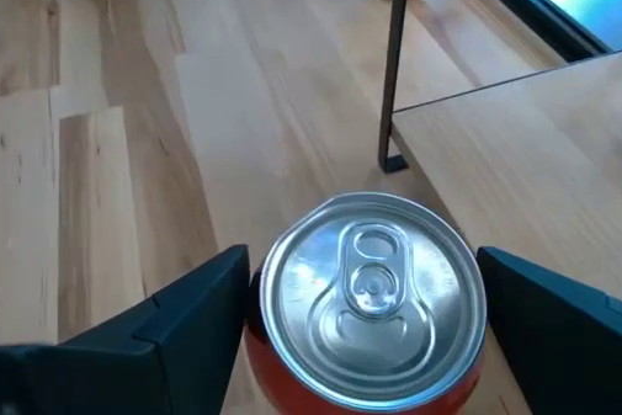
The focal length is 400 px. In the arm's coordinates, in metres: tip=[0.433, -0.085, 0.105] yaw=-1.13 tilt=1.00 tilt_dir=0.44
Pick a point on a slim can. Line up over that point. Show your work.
Slim can: at (367, 312)
Where the gripper would land: (373, 263)
Gap right in the picture ≈ -0.004 m
Gap up in the picture ≈ -0.018 m
Picture right, in the arm's axes = (cos(yaw), sin(yaw)) = (cos(-1.13), sin(-1.13)) = (0.427, -0.904)
Picture up, in the arm's axes = (-sin(yaw), cos(yaw)) = (0.904, 0.427)
Move = gap right × picture right + gap up × picture up = -0.004 × (0.427, -0.904) + (-0.018) × (0.904, 0.427) = (-0.018, -0.004) m
Goal = tip + move = (0.433, -0.085) + (-0.018, -0.004) = (0.415, -0.089) m
Length of the move = √((-0.018)² + (-0.004)²) = 0.018 m
Lined up already (within 0.02 m)? 0.018 < 0.02, so yes
